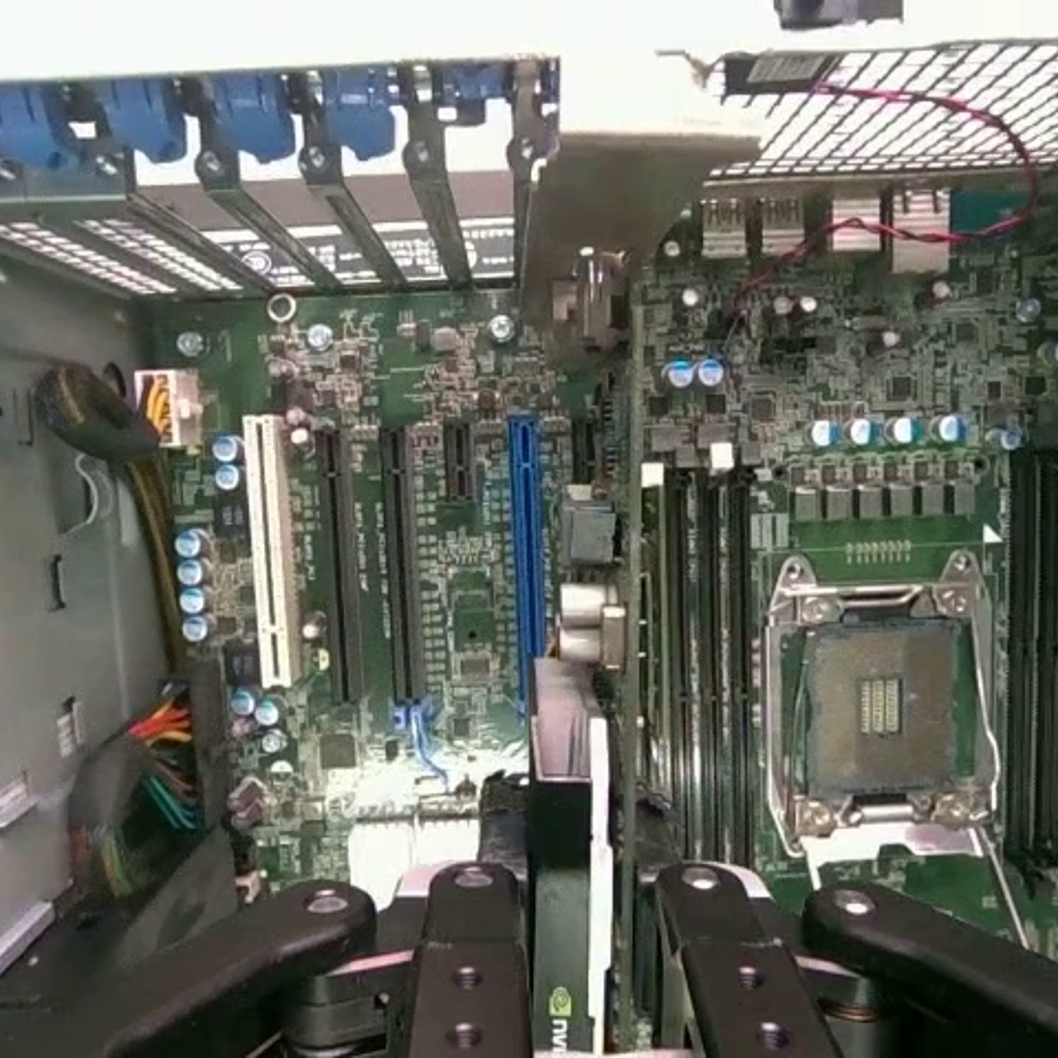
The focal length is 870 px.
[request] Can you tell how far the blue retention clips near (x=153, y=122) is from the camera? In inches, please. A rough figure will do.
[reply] 6 in
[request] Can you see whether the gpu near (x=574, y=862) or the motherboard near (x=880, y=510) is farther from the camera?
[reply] The motherboard
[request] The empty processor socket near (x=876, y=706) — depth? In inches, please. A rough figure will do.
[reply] 11 in
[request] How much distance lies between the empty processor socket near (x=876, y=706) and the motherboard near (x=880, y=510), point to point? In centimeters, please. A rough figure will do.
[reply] 7 cm
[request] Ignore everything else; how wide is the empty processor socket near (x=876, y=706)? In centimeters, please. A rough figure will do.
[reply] 5 cm
